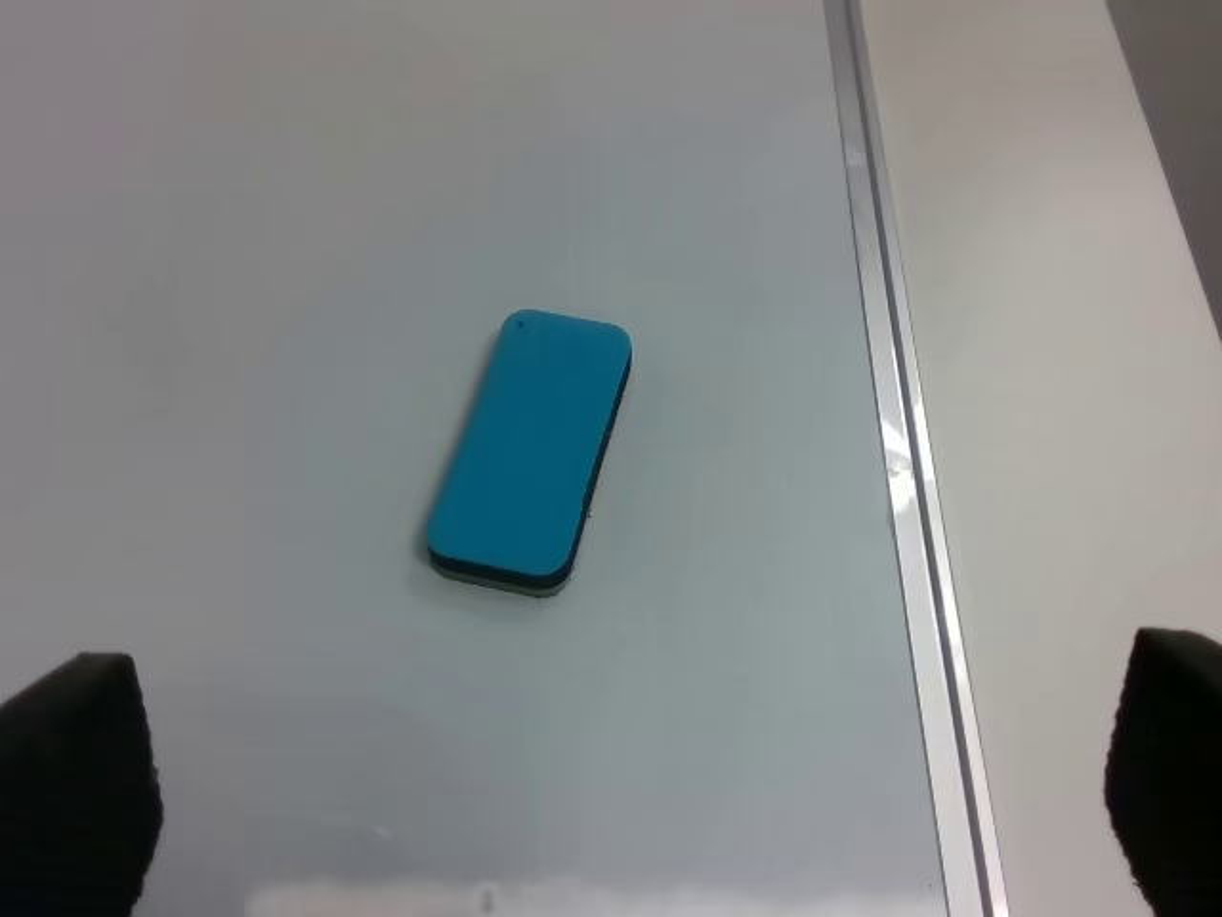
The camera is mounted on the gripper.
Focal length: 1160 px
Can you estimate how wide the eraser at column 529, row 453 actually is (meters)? 0.051 meters
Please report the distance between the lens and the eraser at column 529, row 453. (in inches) 15.9 inches
